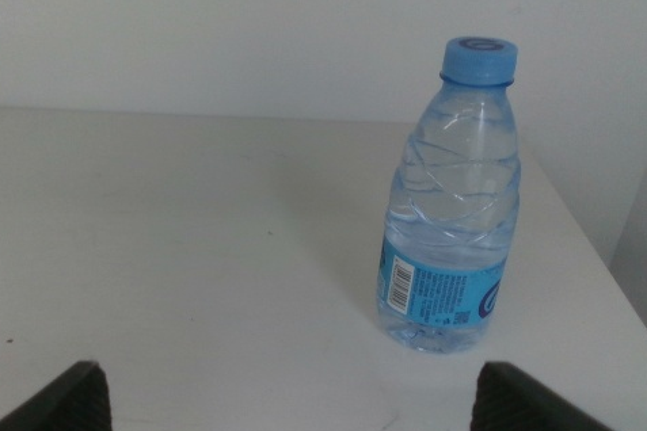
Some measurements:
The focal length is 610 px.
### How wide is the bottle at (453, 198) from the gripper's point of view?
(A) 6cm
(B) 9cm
(A) 6cm

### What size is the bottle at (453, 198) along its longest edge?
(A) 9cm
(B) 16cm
(B) 16cm

